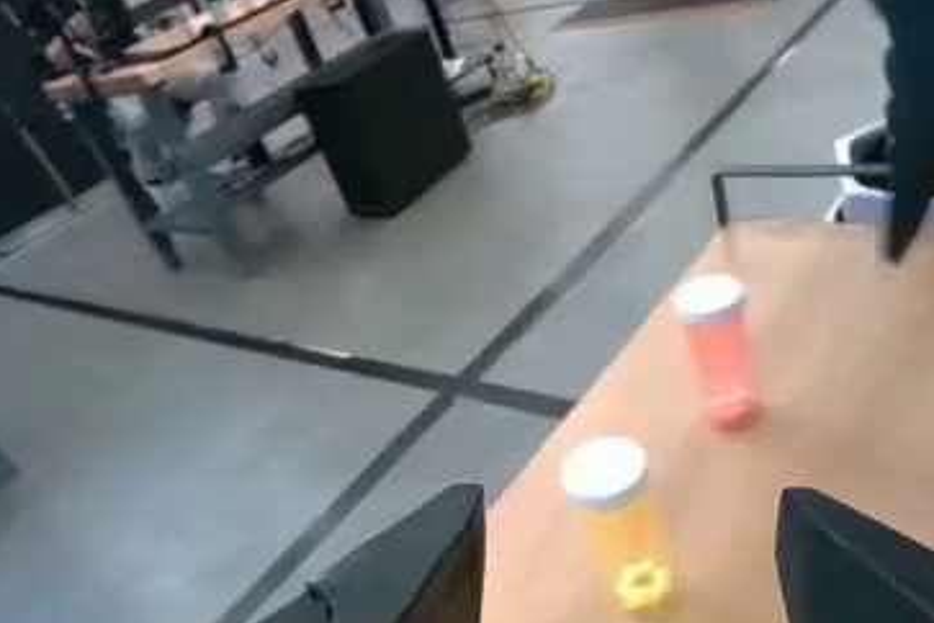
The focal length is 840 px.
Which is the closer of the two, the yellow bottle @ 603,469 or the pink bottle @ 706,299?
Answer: yellow bottle
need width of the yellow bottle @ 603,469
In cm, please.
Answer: 2.2
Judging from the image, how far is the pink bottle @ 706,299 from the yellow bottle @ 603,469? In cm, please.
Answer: 9.6
